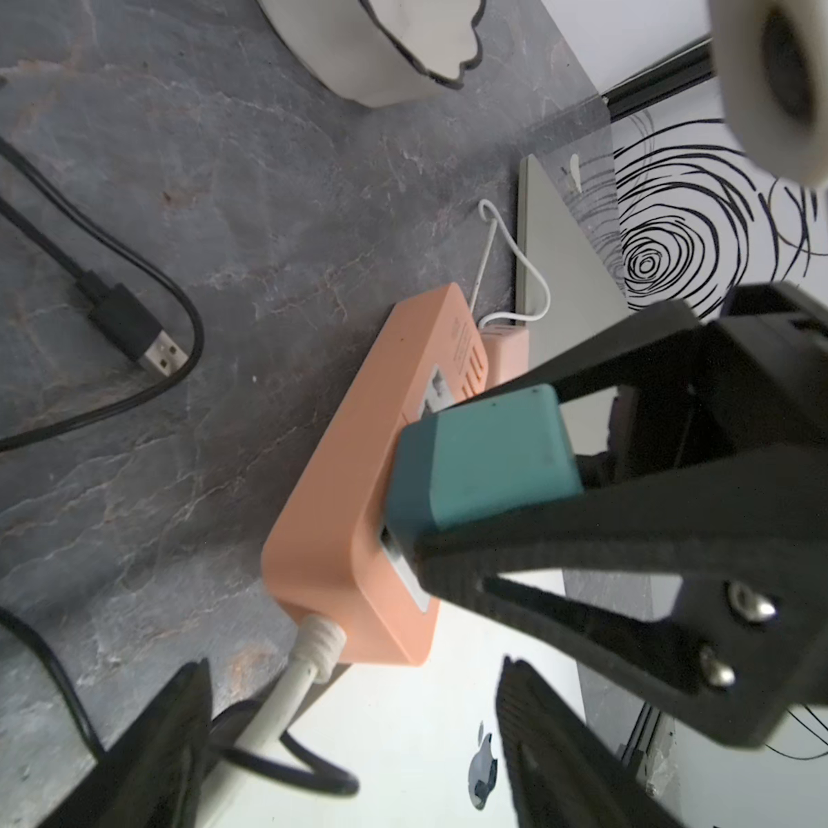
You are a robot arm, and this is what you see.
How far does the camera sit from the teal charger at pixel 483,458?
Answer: 11.5 cm.
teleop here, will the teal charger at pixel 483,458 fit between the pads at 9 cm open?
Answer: Yes.
